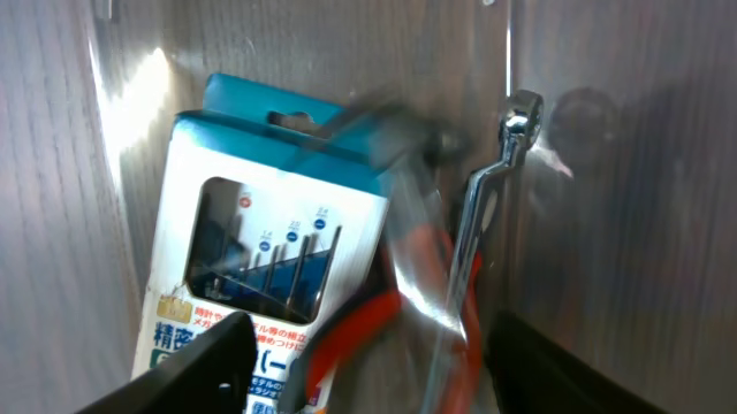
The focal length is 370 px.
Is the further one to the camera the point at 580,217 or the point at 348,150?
the point at 580,217

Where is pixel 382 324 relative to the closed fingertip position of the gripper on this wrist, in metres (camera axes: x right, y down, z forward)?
(0.007, 0.009, 0.041)

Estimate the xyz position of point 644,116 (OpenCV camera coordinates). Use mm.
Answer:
(119, -38, 157)

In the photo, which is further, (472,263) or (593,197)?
(593,197)

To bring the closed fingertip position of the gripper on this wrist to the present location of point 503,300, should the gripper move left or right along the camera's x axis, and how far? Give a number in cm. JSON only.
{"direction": "right", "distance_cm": 6.4}

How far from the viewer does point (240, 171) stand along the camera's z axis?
125mm

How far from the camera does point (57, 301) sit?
0.534ft

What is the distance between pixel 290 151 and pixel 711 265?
0.645ft

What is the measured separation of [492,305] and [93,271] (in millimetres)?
177

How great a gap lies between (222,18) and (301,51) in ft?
0.105

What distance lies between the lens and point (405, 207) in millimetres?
133

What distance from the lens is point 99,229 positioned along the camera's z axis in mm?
157

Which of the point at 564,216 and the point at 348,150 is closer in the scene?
the point at 348,150

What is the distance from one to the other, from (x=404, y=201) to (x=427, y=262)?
2.3 centimetres

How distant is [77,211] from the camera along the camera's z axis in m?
0.155

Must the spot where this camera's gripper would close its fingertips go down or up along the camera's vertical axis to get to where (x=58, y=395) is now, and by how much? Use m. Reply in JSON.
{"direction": "down", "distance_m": 0.053}

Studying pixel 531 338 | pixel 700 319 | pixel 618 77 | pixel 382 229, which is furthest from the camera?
pixel 700 319

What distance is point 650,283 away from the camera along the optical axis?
17.3cm

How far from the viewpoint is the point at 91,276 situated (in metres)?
0.161

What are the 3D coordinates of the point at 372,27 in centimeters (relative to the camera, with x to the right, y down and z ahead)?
(0.3, -7.0, 14.6)

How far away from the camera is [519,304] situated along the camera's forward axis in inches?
6.74

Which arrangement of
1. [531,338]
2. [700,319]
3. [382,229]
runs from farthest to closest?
[700,319] → [382,229] → [531,338]

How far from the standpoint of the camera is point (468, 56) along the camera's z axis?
150 millimetres

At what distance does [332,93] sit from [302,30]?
2.6 centimetres

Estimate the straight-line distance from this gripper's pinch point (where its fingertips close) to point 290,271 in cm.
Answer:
5.2

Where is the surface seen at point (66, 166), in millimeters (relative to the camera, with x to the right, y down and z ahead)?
(-122, -16, 151)

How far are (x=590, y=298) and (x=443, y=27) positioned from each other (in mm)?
138
